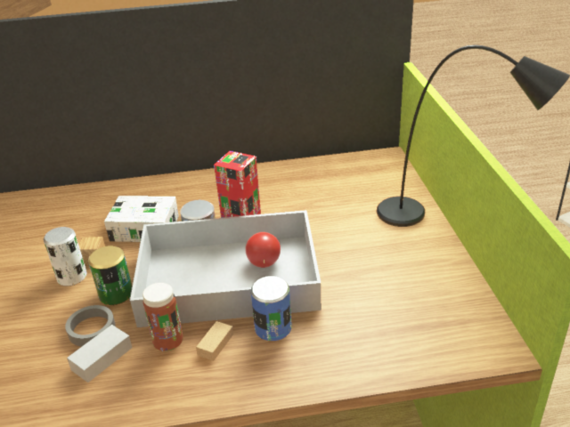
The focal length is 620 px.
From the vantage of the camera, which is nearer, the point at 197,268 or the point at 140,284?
the point at 140,284

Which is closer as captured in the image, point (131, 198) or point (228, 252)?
point (228, 252)

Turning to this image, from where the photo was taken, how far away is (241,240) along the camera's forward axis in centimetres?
148.5

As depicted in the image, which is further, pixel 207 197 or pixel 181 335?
pixel 207 197

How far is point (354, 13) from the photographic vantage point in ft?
5.332

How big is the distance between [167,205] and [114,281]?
29.8 cm

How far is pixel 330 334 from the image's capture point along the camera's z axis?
1.230m

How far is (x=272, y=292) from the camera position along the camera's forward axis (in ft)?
3.858

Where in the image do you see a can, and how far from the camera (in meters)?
(271, 308), 1.167 meters

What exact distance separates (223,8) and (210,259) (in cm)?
63.8

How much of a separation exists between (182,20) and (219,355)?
859 millimetres

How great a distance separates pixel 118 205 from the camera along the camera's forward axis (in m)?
1.541

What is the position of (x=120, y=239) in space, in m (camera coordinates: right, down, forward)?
(-0.401, 0.064, 1.516)

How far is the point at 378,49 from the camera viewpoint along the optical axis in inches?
66.53

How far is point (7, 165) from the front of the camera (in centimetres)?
172.2

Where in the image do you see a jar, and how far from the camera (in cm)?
[162,317], 115.7 cm

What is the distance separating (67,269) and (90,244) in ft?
0.314

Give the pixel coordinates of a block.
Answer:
(99,353)

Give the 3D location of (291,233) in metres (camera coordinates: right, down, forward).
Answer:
(0.016, 0.048, 1.486)

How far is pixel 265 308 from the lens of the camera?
1.168 m
